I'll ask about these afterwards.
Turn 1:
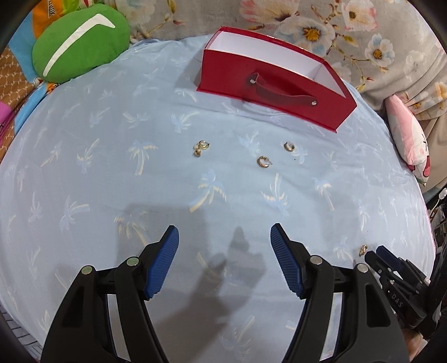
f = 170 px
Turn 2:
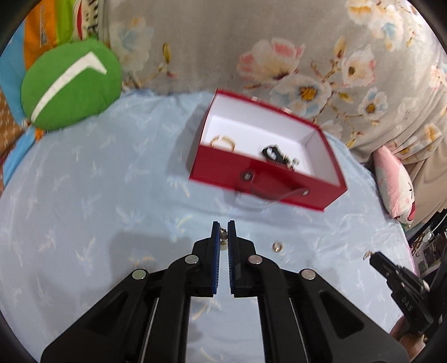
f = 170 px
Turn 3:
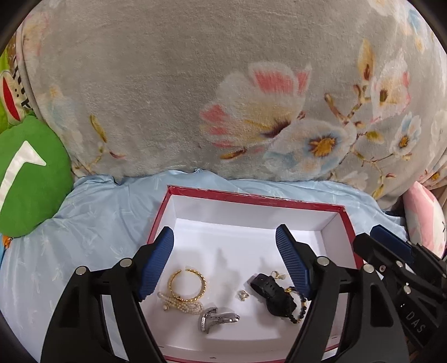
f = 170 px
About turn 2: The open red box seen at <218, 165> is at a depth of 11.5 inches.
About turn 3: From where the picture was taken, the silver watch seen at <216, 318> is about 7.7 inches away.
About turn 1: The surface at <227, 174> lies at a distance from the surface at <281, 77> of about 8.1 inches.
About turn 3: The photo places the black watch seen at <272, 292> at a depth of 8.3 inches.
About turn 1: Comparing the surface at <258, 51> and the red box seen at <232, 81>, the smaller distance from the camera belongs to the red box seen at <232, 81>.
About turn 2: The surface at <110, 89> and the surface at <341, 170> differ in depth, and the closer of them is the surface at <341, 170>.
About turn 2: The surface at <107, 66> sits 13.9 inches from the camera.
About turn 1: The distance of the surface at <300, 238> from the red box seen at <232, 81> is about 11.1 inches.
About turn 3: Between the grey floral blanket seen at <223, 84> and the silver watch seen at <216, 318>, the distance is 13.9 inches.
